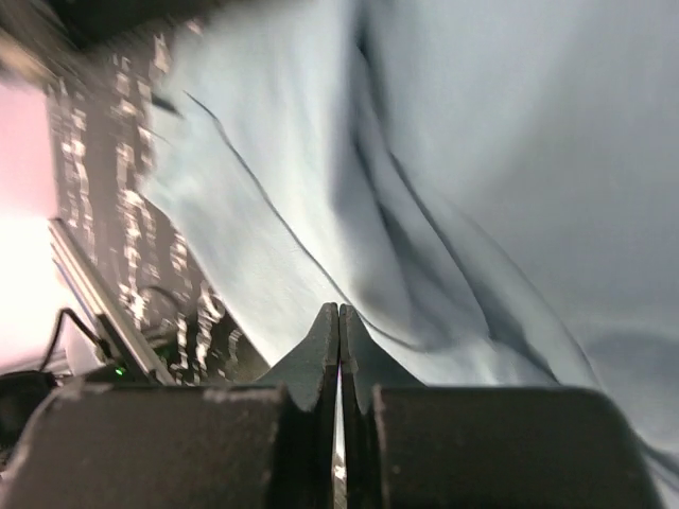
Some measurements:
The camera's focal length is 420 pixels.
What depth does the camera see the spot at (564, 128) at in cm? Number only.
Answer: 12.5
What depth does the camera see the spot at (244, 255) at in cm? Number only.
Answer: 26.3
What depth does the camera see the spot at (412, 346) at in cm? Number only.
Answer: 18.5
What depth does the camera see the spot at (162, 265) at in cm? Number only.
Answer: 36.0
What depth does the camera see the spot at (366, 197) at in cm? Number only.
Answer: 18.3
What depth does the camera see the spot at (191, 102) at in cm? Number only.
Answer: 26.7
Compute the depth of the spot at (654, 405) in camera coordinates. Use cm. Number only.
Answer: 12.4
I need the actual distance from the spot at (162, 265) to the spot at (191, 102), not the on-screen one. Use cm. Number only.
Answer: 15.3
